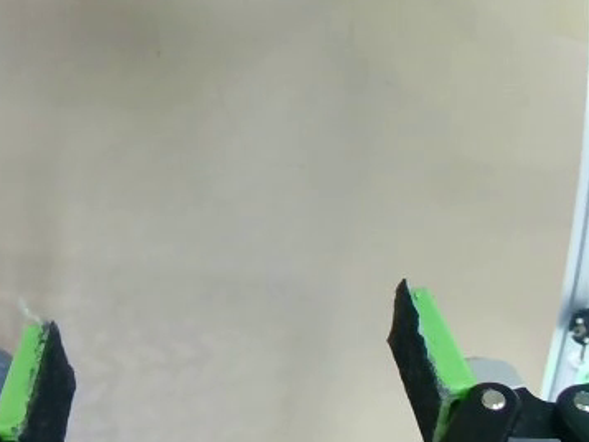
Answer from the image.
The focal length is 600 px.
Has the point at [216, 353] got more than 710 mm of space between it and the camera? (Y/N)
N

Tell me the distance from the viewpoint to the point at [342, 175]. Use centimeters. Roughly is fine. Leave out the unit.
31

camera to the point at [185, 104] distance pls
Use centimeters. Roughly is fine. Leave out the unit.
28

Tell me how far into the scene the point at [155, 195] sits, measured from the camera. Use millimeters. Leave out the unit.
288

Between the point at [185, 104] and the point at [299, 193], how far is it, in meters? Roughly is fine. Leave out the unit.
0.07

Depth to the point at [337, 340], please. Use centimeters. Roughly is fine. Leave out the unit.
32

